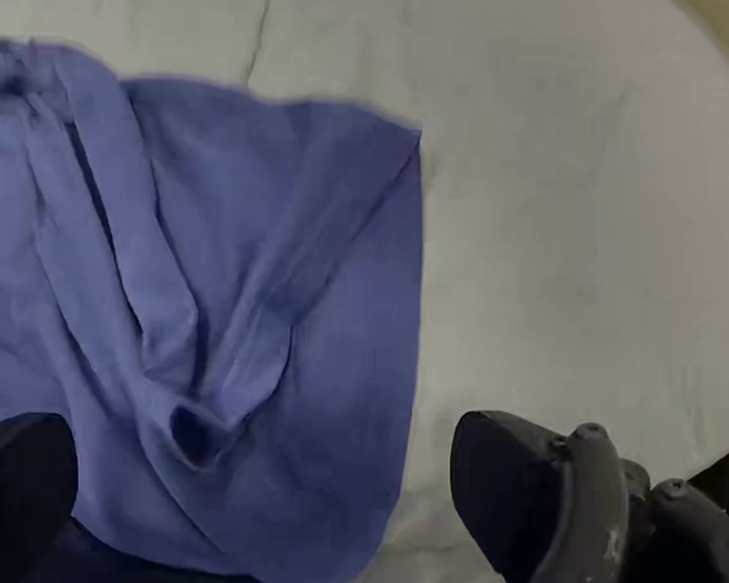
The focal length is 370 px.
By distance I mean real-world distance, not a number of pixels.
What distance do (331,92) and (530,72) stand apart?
147mm

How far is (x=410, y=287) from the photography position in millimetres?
149

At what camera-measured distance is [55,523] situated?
2.20 inches

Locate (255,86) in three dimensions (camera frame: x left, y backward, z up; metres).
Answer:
(0.057, -0.176, 0.115)

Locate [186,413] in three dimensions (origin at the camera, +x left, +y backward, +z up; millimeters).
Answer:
(62, -118, -46)

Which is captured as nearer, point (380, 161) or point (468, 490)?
point (468, 490)

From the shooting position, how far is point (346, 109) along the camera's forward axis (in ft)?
0.563

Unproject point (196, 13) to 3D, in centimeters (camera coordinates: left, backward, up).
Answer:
(11.7, -20.3, 21.3)

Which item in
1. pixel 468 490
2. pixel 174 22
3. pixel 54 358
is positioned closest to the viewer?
pixel 468 490

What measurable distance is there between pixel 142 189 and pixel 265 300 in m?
0.081

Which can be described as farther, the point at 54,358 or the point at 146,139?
the point at 146,139

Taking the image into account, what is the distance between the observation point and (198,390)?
12.4cm

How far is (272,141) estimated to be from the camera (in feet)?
0.526

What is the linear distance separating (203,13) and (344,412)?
0.284 meters

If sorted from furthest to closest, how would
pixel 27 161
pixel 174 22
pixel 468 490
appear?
pixel 174 22 → pixel 27 161 → pixel 468 490

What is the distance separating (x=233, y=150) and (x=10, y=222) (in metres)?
0.128

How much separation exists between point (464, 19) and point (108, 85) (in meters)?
0.261

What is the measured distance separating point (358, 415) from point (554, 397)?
3.22 inches

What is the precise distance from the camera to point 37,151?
0.450ft

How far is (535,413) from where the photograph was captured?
0.138 meters

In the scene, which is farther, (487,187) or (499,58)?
(499,58)

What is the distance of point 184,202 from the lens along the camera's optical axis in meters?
0.144

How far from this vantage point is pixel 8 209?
124 mm
